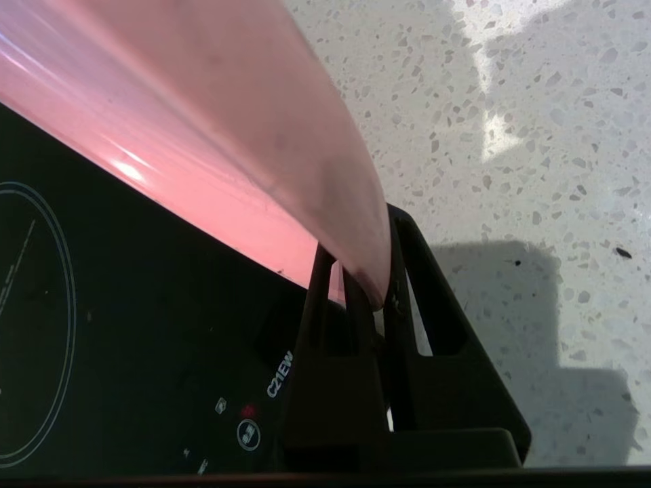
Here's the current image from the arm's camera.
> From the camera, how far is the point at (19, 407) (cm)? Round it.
around 27 cm
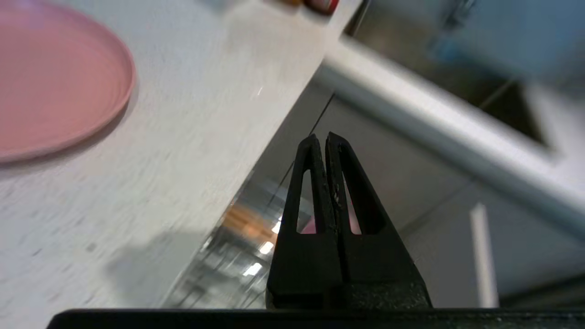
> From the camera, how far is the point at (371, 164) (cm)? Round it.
around 60 cm
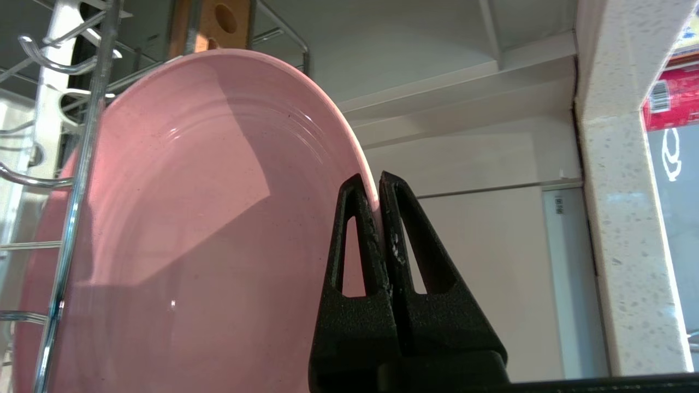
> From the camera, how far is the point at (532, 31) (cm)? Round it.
around 28 cm
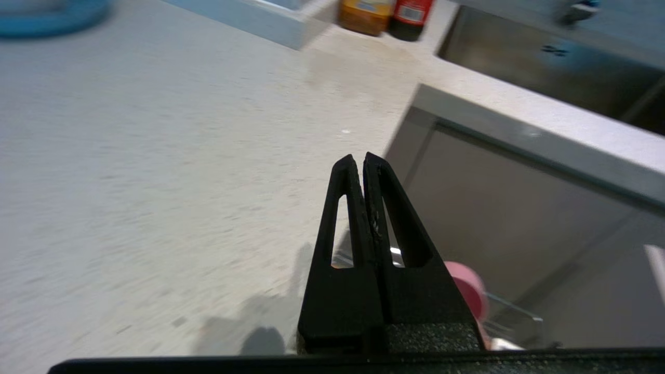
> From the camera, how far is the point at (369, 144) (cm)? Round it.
around 33 cm
